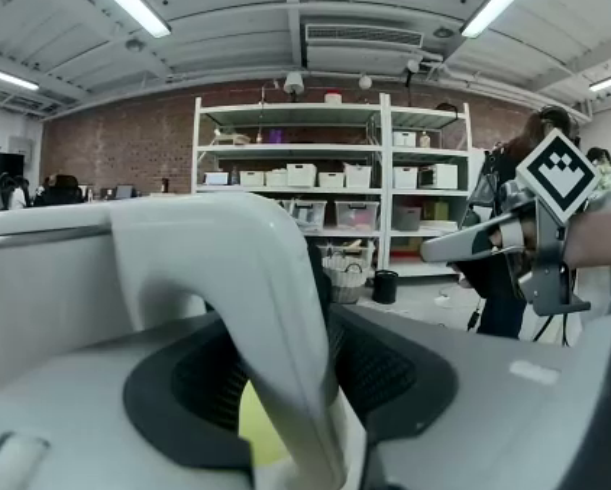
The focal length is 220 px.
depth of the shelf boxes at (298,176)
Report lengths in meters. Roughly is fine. Around 1.95m.
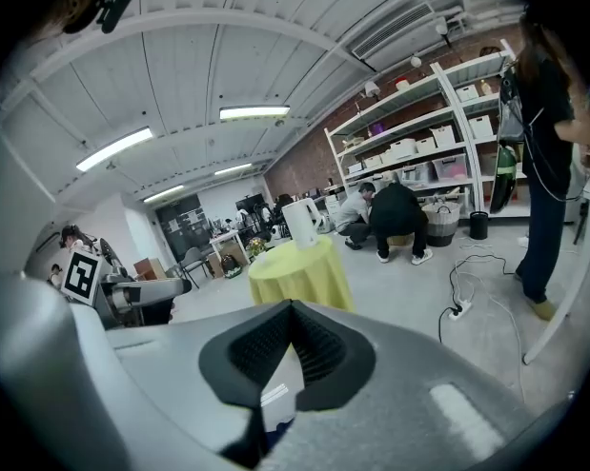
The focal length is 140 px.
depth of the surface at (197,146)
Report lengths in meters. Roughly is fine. Around 2.49m.
